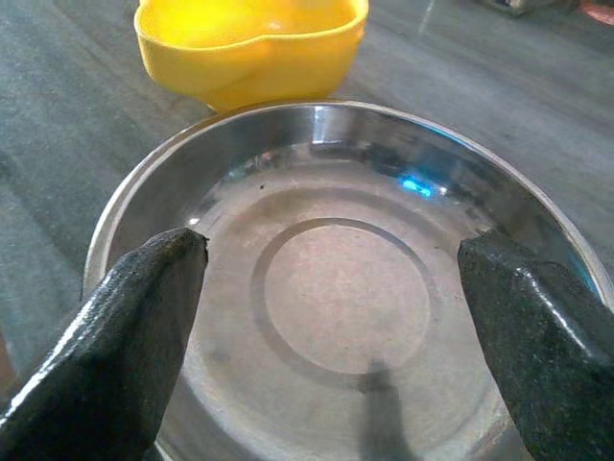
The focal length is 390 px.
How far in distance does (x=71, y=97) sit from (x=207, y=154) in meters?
0.110

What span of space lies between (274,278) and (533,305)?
0.099 metres

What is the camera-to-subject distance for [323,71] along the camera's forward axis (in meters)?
0.174

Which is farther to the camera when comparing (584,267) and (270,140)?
(270,140)

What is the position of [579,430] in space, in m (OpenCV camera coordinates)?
(0.041, 0.030, 0.057)

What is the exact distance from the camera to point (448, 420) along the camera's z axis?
122 millimetres

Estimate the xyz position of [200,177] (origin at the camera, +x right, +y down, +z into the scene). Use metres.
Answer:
(-0.043, -0.020, 0.164)

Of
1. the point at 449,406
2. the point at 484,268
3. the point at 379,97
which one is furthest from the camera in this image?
the point at 379,97

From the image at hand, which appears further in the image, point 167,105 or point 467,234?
point 167,105

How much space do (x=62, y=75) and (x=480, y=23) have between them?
341mm

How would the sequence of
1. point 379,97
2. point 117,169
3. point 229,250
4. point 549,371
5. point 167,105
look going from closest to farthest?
1. point 549,371
2. point 229,250
3. point 117,169
4. point 167,105
5. point 379,97

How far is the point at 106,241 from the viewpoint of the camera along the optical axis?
123 mm

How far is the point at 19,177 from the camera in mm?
172

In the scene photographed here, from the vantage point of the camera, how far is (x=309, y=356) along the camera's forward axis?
0.132m

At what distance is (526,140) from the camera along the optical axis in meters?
0.239

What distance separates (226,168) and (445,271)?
0.103 m

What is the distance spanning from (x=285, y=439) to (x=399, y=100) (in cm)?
21.0

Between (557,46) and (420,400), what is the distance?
35.4 cm

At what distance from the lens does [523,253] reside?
0.078 m

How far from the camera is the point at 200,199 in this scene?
6.52 inches

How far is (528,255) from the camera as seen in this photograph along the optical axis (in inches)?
2.97

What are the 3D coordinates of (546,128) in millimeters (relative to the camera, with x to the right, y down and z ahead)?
(159, -63, 251)

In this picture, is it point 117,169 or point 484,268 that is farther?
point 117,169
